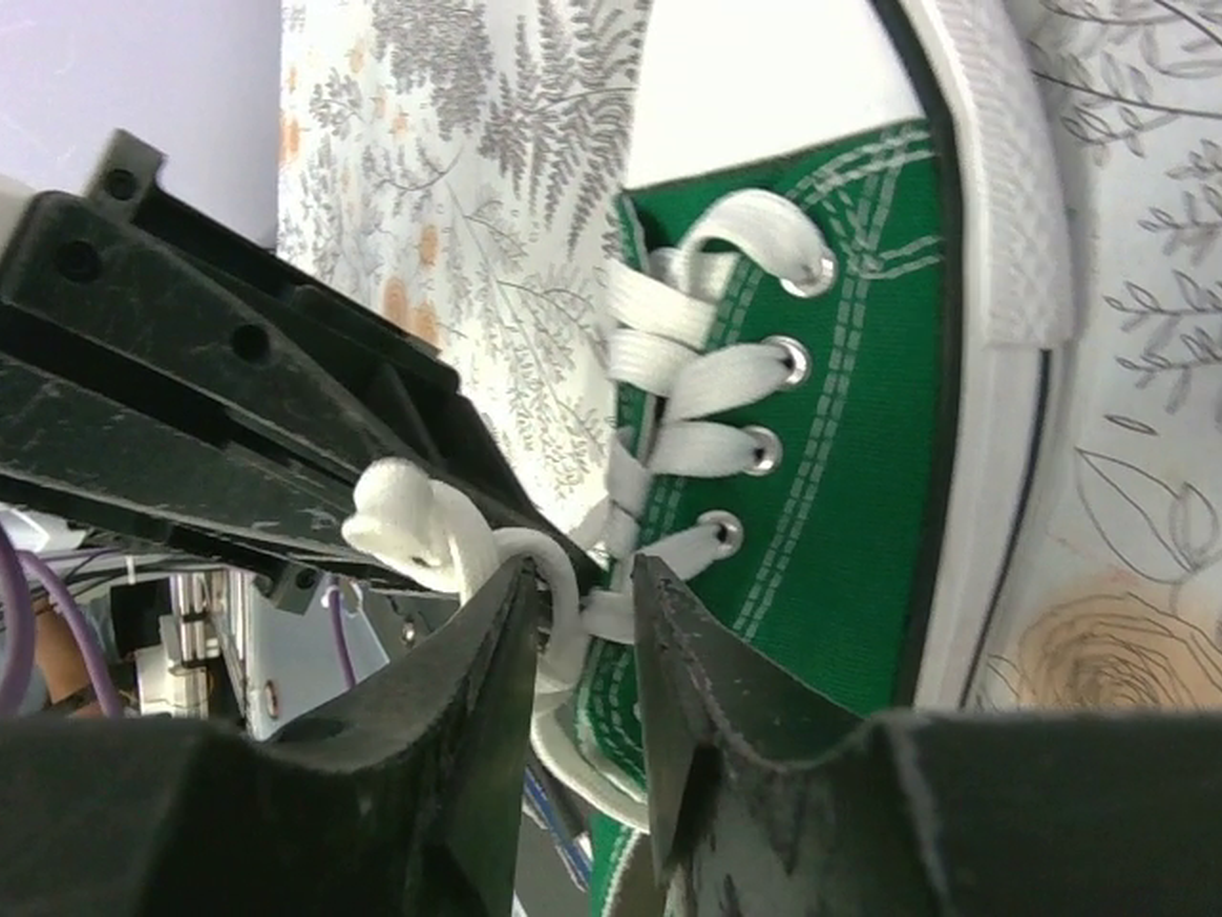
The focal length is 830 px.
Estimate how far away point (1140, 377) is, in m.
0.134
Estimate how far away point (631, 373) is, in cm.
16.5
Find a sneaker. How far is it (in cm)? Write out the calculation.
Position in the image: (841, 277)
Opposite edges: (610, 350), (1043, 359)
Apparent size = √((1043 - 610)² + (359 - 350)²) = 433 px
Physical size ≈ 7.8 cm
Distance from the camera = focal length × physical size / apparent size = 830 × 7.8 / 433 = 15.0 cm
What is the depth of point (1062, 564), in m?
0.148
